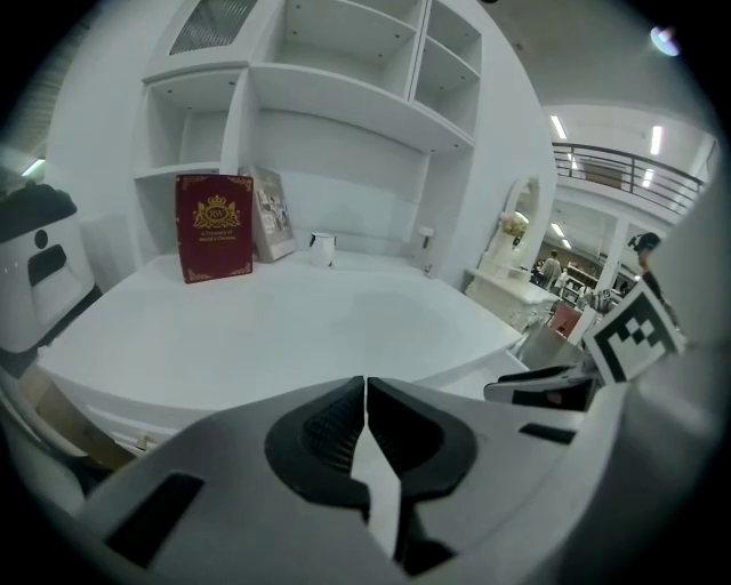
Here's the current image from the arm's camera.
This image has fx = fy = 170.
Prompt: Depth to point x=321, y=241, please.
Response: 18.5 in

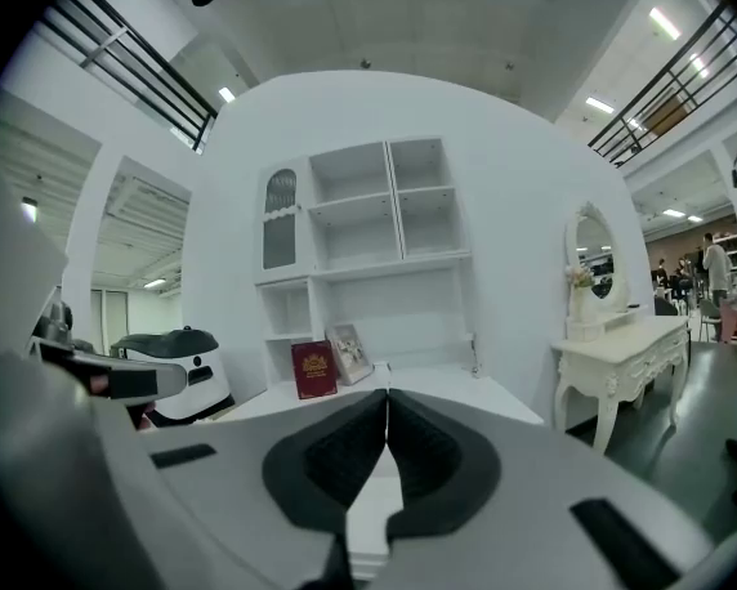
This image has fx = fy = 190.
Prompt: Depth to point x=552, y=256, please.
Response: 34.1 in

